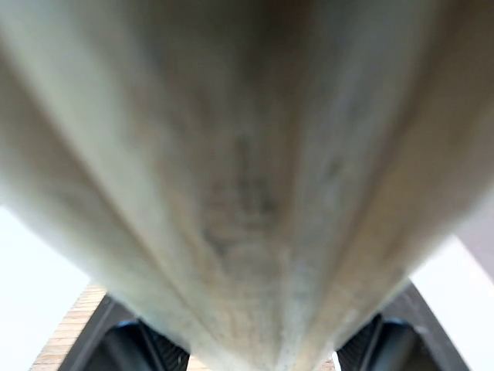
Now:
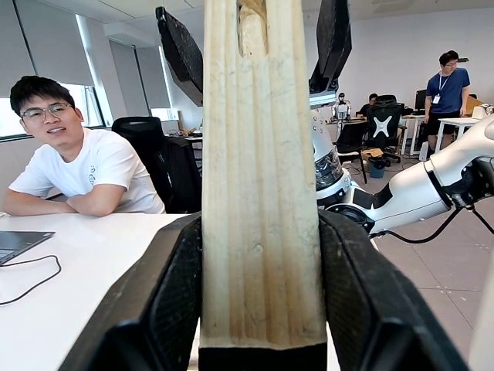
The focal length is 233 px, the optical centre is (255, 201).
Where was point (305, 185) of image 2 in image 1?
moved
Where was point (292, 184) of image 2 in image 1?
moved
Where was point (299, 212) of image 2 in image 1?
moved
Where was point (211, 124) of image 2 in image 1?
moved
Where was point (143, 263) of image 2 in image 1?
on the gripper
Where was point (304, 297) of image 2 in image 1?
moved
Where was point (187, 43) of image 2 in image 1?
moved
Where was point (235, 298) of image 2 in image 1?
moved
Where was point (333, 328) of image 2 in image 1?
on the gripper
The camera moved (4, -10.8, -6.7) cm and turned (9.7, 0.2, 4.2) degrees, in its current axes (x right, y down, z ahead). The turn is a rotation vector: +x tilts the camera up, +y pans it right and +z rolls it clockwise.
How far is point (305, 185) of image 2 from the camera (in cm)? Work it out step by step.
In image 1: it moved, so can't triangulate
Depth by eye ≈ 7.8 cm
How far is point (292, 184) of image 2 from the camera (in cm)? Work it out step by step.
In image 1: it moved, so can't triangulate
Depth by eye ≈ 7.9 cm
